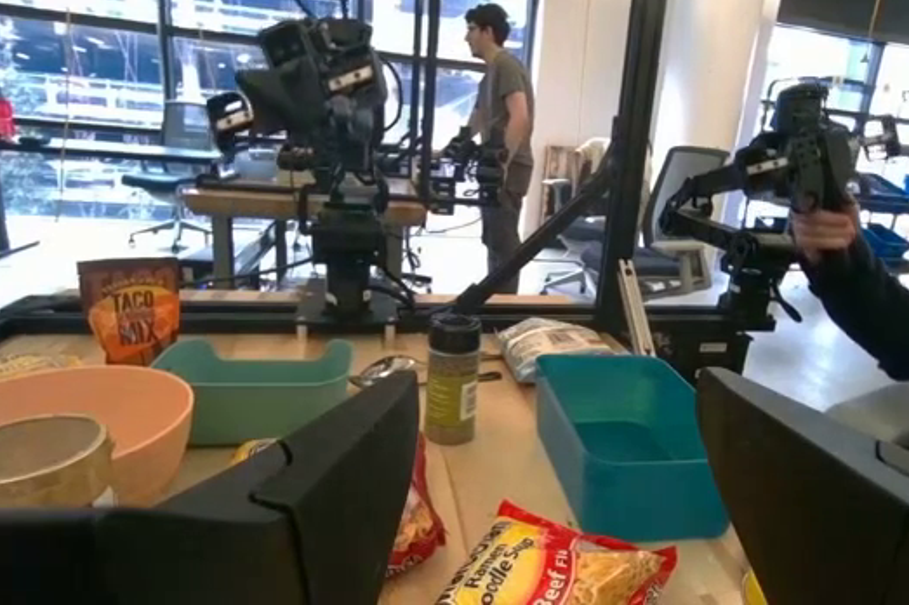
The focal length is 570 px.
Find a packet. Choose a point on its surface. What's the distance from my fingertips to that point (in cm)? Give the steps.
Where the fingertips would meet: pixel (568, 396), depth ~ 11.0 cm
Packet: pixel (541, 564), depth ~ 29.9 cm
Ahead = object depth - fingertip depth = 29.9 - 11.0 = 18.9 cm
Right of the fingertips ~ 0.3 cm
Down from the fingertips ~ 12.3 cm
Straight-line distance = sqrt(ahead**2 + right**2 + down**2) = sqrt(18.9**2 + 0.3**2 + 12.3**2) = 22.6 cm
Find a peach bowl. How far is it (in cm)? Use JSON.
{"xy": [136, 397], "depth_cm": 40.1}
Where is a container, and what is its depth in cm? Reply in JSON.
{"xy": [614, 402], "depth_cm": 54.2}
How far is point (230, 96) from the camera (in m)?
0.558
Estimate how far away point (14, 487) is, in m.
0.224
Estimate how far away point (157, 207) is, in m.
3.695
